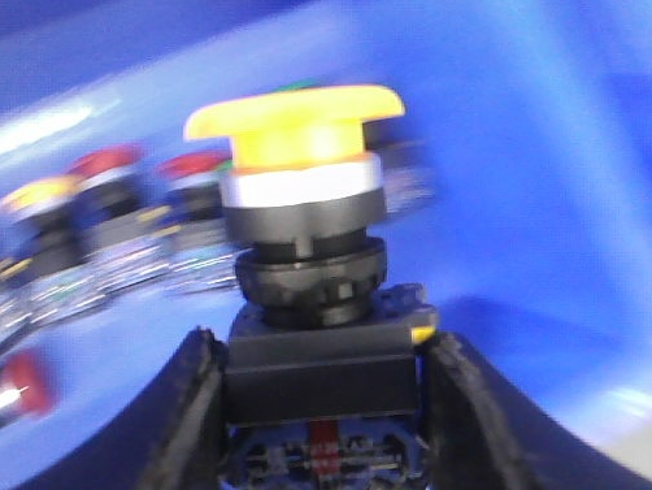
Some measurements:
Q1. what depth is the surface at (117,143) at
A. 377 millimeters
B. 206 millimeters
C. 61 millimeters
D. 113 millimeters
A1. A

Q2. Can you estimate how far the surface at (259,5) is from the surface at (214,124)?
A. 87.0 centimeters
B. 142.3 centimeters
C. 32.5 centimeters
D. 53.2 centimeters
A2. C

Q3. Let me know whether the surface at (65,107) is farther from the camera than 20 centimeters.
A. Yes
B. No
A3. A

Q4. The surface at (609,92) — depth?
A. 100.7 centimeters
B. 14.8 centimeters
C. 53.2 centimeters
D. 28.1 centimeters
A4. D

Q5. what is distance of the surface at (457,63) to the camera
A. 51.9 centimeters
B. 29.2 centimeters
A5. B

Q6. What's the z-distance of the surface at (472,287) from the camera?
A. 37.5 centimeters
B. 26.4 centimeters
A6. A

